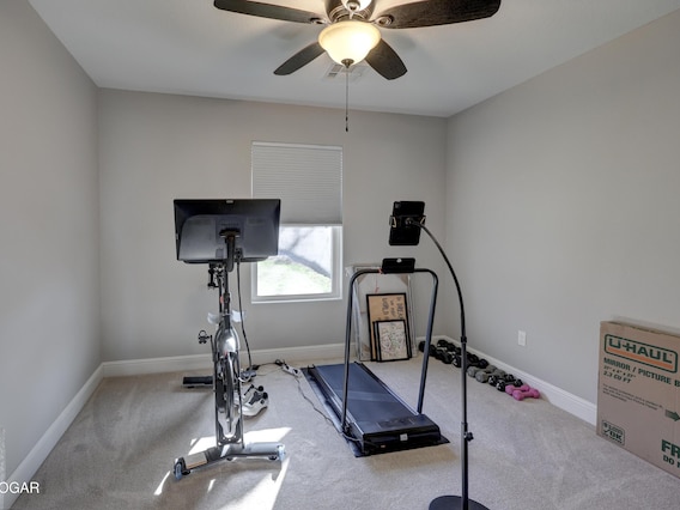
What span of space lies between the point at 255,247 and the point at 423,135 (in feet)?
9.15

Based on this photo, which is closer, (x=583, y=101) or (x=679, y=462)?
(x=679, y=462)

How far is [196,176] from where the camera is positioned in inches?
145

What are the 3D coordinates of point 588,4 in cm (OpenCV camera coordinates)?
(139, -141, 222)

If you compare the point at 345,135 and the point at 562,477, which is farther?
the point at 345,135

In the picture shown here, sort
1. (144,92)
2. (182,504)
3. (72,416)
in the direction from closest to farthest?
(182,504)
(72,416)
(144,92)

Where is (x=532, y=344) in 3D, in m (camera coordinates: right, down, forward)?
(1.63, 0.76, 3.34)

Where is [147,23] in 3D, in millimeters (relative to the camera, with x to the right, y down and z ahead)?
(-1180, -1421, 2377)

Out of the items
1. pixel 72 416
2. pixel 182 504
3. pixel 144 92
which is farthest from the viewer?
pixel 144 92

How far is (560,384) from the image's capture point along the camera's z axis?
10.1ft

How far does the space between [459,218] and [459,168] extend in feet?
1.79

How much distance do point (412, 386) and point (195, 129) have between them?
3070mm

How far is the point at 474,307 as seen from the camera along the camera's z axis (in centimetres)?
407

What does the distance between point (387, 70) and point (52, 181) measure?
2209mm

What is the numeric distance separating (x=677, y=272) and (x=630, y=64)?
135 cm

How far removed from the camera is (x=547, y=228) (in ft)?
10.4

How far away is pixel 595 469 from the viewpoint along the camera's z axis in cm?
226

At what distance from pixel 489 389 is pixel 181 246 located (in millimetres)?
2744

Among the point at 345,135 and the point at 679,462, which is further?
the point at 345,135

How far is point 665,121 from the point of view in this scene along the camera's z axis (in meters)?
2.37

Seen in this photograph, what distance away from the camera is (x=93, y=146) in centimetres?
329

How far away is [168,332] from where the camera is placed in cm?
368

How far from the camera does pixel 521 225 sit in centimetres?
343
